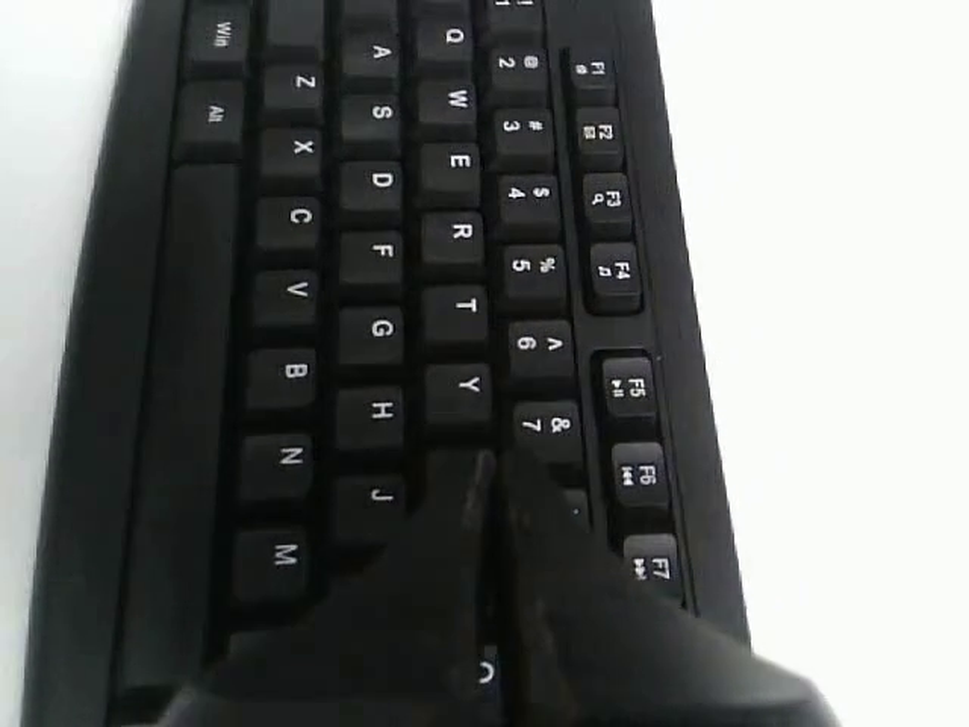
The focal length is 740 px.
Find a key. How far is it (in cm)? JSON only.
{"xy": [209, 106], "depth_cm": 18.4}
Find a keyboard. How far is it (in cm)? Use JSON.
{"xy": [385, 246], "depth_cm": 17.2}
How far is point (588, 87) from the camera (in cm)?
19.0
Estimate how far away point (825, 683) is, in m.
0.168
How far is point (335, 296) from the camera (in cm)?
17.0
